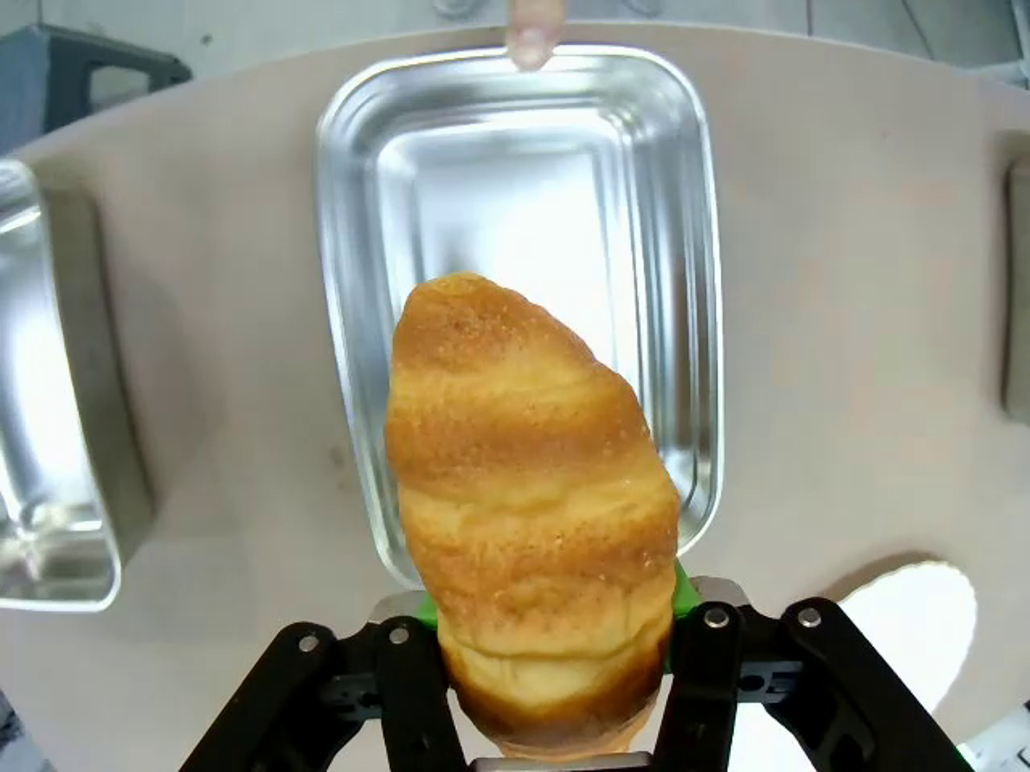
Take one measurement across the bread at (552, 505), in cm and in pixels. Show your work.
Real size ≈ 5.0 cm
Edge pixels: (409, 552), (665, 469)
Size in the image = √((665 - 409)² + (552 - 469)²) = 269 px
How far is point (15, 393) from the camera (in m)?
0.214
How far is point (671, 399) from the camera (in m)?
0.230
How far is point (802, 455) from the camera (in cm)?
26.9
